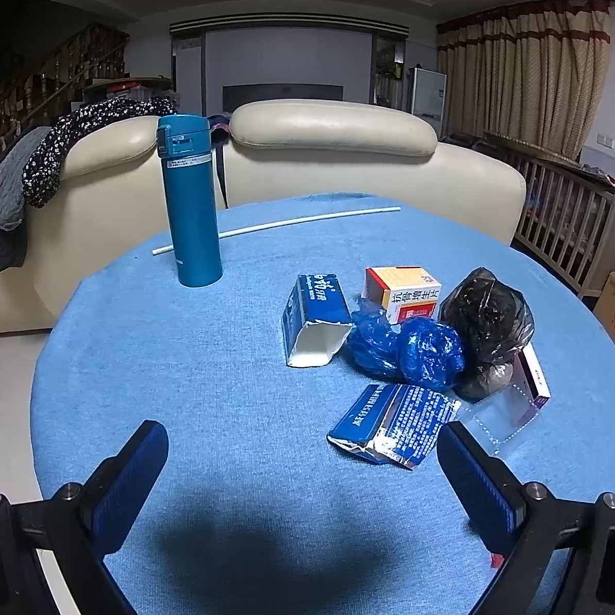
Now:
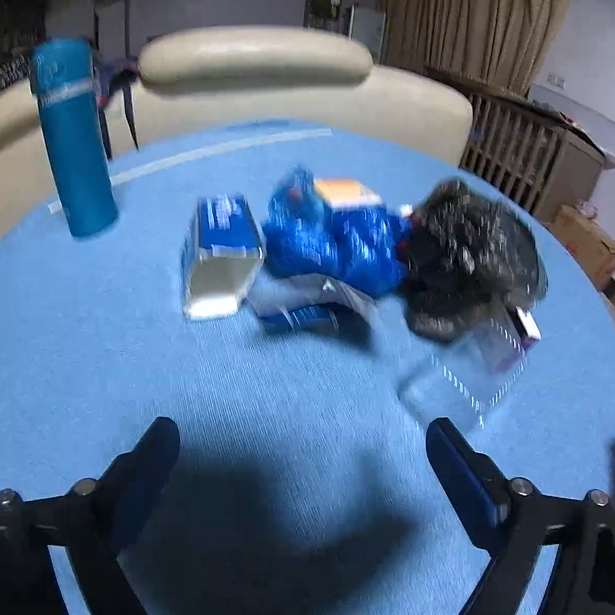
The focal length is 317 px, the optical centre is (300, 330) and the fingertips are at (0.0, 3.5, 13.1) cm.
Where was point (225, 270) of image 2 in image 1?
[322, 332]
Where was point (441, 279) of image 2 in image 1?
[472, 345]
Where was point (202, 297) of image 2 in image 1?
[303, 351]
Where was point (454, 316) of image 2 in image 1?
[483, 376]
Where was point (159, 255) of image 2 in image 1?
[263, 313]
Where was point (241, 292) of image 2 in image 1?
[332, 349]
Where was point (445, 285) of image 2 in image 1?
[476, 350]
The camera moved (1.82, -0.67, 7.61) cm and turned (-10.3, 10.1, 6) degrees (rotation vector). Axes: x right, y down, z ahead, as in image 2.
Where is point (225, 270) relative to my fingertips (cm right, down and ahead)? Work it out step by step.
In image 1: (322, 332)
Lens distortion: too large to triangulate
Depth ≈ 17.9 cm
Right of the camera ≈ -4.4 cm
Down from the camera ≈ -3.5 cm
Offset = (right, down, depth) - fingertips = (-4.4, -3.5, 17.9) - (0.0, 3.5, 13.1) = (-4.4, -7.0, 4.8) cm
Between the fingers? no
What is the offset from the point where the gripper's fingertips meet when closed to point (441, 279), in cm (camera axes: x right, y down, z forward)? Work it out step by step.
In image 1: (472, 345)
Lens distortion: too large to triangulate
Depth ≈ 17.6 cm
Right of the camera ≈ 8.5 cm
Down from the camera ≈ -3.1 cm
Offset = (right, down, depth) - fingertips = (8.5, -3.1, 17.6) - (0.0, 3.5, 13.1) = (8.5, -6.6, 4.5) cm
Between the fingers? no
